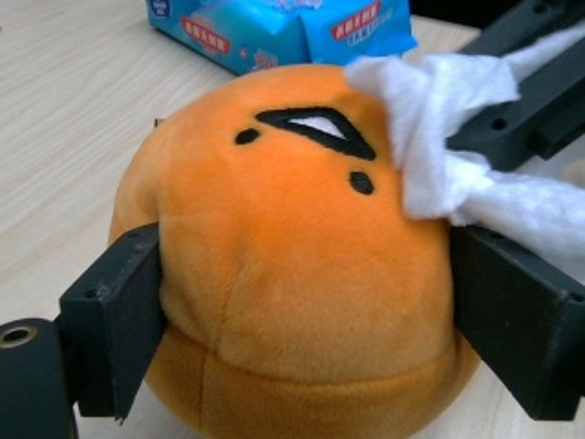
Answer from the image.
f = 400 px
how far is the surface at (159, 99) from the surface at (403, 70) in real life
23.6 cm
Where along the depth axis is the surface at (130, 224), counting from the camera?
9.2 cm
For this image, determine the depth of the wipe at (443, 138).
8.5 cm
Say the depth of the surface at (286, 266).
7.1 cm
